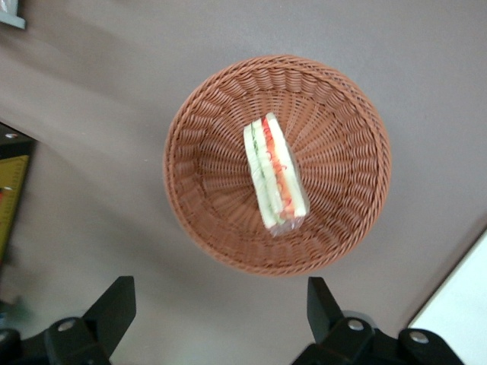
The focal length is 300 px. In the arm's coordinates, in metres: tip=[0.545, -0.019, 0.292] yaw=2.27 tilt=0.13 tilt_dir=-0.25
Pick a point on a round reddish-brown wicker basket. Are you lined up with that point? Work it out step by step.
Round reddish-brown wicker basket: pixel (332, 127)
Spot straight below the gripper: (257, 174)
Offset right in the picture ≈ 0.102 m
Offset up in the picture ≈ 0.071 m
Picture right, in the arm's axes = (cos(yaw), sin(yaw)) = (cos(2.27), sin(2.27)) = (-0.644, 0.765)
Picture up, in the arm's axes = (-sin(yaw), cos(yaw)) = (-0.765, -0.644)
Move = offset right * picture right + offset up * picture up = 0.102 * (-0.644, 0.765) + 0.071 * (-0.765, -0.644) = (-0.120, 0.032) m
New position = tip + move = (0.545, -0.019) + (-0.120, 0.032) = (0.425, 0.013) m
Length of the move = sqrt((-0.120)^2 + 0.032^2) = 0.124 m
Lined up (within 0.02 m)? 0.124 >= 0.02, so no
